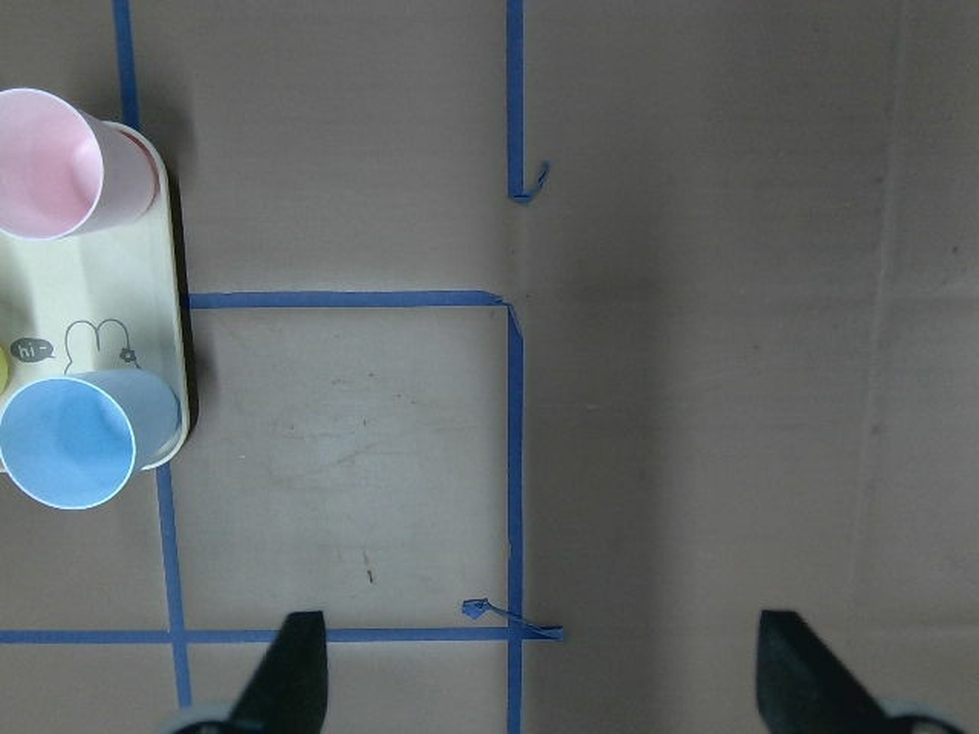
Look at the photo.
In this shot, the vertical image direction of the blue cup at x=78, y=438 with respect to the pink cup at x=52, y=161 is down.
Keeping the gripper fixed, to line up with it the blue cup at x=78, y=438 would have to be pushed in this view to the right.
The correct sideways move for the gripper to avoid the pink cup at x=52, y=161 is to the right.
